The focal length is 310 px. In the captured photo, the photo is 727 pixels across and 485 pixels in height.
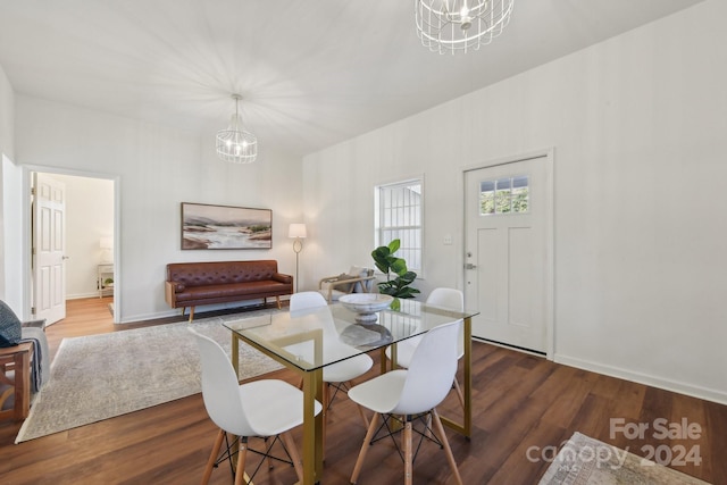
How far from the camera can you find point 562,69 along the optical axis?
2.96 metres

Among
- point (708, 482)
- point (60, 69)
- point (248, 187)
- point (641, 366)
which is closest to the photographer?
point (708, 482)

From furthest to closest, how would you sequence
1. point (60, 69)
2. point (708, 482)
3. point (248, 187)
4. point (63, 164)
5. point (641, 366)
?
point (248, 187) → point (63, 164) → point (60, 69) → point (641, 366) → point (708, 482)

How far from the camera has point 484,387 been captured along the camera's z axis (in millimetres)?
2479

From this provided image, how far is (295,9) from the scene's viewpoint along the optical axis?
2367mm

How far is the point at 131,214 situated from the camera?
4523 mm

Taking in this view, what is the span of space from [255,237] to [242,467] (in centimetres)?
487

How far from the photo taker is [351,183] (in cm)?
529

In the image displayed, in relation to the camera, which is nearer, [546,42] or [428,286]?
[546,42]

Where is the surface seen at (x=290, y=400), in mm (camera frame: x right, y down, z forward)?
(-339, 730, 1412)

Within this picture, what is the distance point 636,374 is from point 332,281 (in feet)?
11.6

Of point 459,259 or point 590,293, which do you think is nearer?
point 590,293

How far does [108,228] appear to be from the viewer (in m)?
6.55

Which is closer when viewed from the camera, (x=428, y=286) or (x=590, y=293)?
(x=590, y=293)

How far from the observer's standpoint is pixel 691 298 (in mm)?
2352

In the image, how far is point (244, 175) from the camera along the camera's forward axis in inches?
220

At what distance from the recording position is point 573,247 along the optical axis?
9.52ft

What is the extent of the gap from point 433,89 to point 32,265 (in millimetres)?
5450

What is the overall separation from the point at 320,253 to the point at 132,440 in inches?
168

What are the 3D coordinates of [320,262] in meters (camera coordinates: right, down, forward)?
(-0.83, 0.40, 5.93)

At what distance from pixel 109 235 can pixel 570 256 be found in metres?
8.30

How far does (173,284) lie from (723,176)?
586cm

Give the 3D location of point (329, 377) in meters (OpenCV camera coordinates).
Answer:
(-0.19, 0.75, 1.70)
